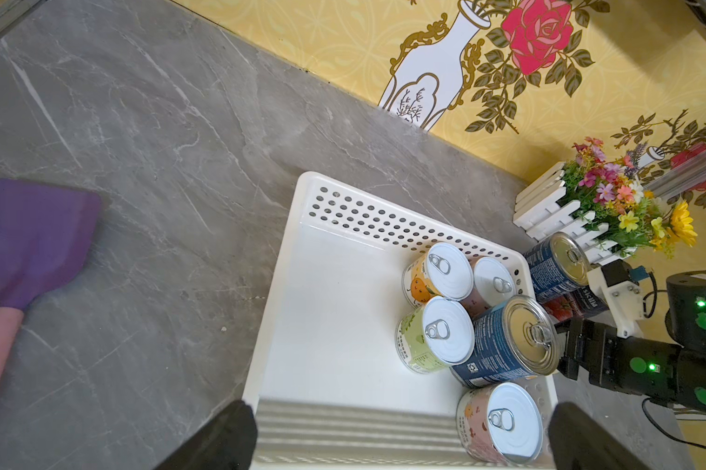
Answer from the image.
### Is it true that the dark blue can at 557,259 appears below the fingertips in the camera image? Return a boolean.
False.

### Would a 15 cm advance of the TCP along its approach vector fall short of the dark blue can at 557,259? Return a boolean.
True

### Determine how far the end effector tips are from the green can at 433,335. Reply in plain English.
About 26.3 cm straight-line.

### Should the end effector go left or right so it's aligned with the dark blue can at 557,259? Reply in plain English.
Right for the dark blue can at 557,259.

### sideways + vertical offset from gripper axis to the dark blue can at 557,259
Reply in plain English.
Go 23.7 cm right and 14.0 cm down.

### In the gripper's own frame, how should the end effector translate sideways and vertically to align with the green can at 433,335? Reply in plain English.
It's 4.1 cm right and 15.7 cm down.

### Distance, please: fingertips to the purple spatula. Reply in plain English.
approx 35.4 cm

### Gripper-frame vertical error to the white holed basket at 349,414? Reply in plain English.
It's 21.1 cm down in the gripper's frame.

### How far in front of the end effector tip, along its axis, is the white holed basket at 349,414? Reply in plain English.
Roughly 15.3 cm.

